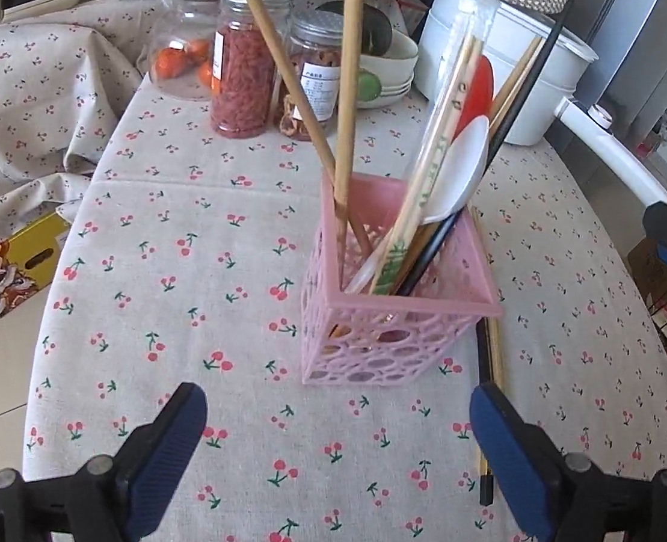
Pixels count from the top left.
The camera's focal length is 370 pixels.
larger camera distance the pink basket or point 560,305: point 560,305
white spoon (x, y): 464,170
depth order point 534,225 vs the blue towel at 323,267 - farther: not visible
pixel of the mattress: not in the image
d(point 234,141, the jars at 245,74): 6.8 centimeters
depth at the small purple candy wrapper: no small purple candy wrapper in view
